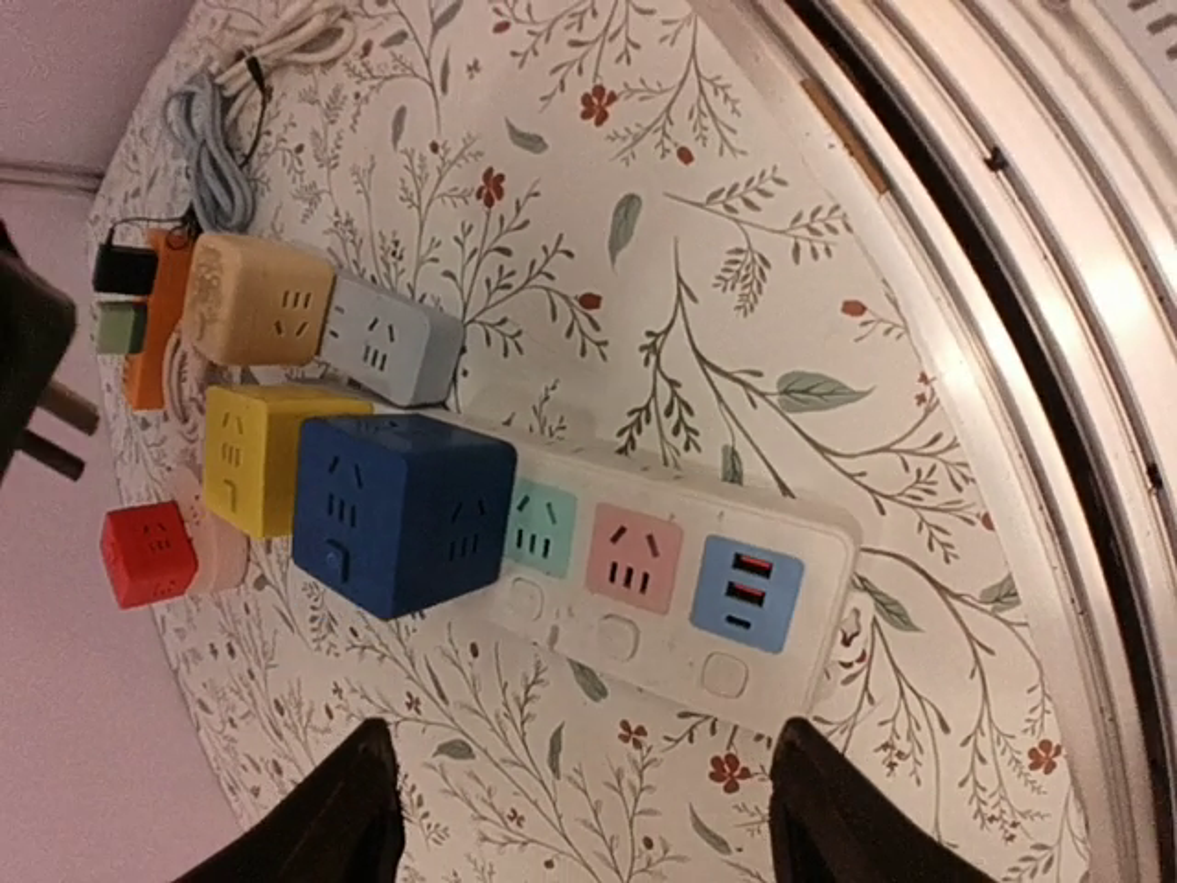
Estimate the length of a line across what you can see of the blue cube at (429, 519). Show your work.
Real span ≈ 7.9 cm
Edge pixels: (296, 508), (504, 526)
Span in the image = √((504 - 296)² + (526 - 508)²) = 209 px
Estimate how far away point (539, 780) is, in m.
0.284
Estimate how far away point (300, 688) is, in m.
0.390
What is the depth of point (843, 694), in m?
0.206
